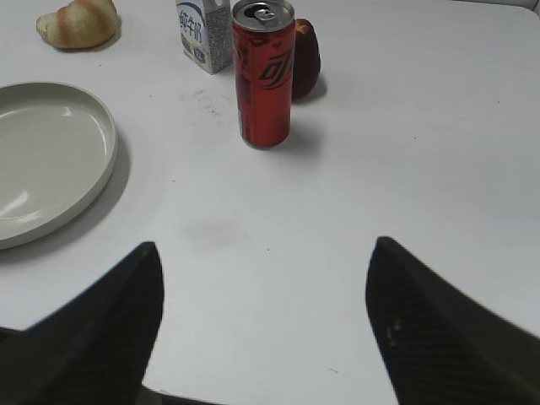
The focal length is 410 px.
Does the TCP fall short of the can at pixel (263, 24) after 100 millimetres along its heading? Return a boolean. True
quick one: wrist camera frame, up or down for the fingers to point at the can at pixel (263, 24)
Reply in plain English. Up, in the image.
